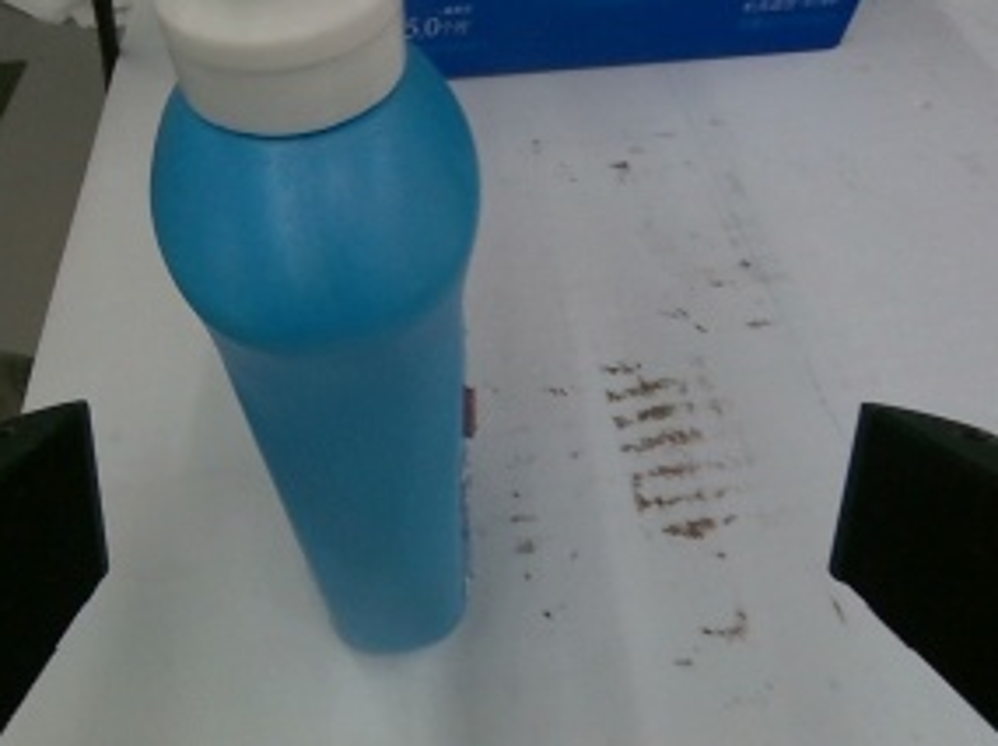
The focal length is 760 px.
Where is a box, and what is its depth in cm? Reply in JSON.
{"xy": [502, 19], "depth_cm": 37.1}
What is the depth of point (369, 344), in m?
0.11
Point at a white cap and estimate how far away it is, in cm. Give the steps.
Pixel: (285, 33)
Endpoints: (169, 50), (404, 50)
Size in the image = 404 - 169 = 235 px
Actual size ~ 3.0 cm
Distance = focal length * actual size / size in the image = 760 * 3.0 / 235 = 9.7 cm
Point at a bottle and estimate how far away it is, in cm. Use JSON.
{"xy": [316, 162], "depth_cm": 10.1}
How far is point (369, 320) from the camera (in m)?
0.11
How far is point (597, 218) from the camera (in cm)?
33.3
